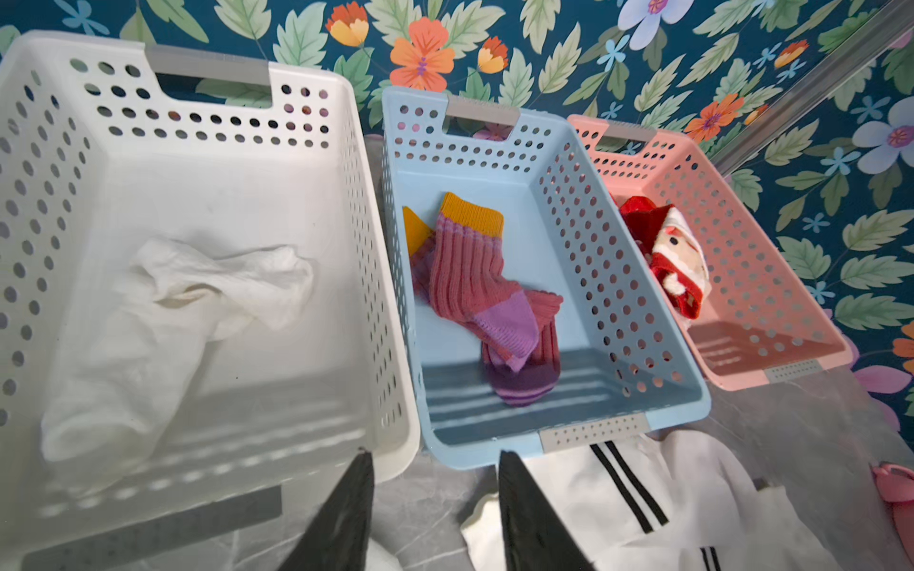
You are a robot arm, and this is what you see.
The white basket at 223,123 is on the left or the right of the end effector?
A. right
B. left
B

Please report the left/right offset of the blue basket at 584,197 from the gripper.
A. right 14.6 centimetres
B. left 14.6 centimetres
A

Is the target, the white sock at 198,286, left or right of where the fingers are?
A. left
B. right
A

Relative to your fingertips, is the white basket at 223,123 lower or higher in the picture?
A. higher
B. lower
A

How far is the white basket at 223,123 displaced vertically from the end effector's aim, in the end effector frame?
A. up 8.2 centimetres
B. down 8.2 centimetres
A

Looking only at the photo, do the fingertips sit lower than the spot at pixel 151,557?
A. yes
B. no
B

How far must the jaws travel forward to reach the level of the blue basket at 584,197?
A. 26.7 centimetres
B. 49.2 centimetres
A

